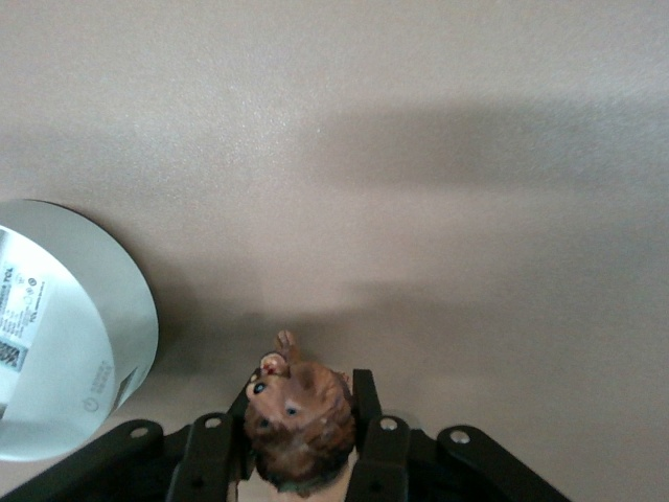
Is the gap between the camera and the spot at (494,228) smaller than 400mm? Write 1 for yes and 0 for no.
1
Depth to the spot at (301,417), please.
Depth: 114mm.
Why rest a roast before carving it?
Resting helps the meat keep its juices when it is cut.
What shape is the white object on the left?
It is round, like a short cylinder.
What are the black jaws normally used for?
Gripping and holding objects
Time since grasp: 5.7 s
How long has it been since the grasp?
5.7 seconds
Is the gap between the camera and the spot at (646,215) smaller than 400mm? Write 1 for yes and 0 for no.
1
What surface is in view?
A plain, smooth beige-grey surface
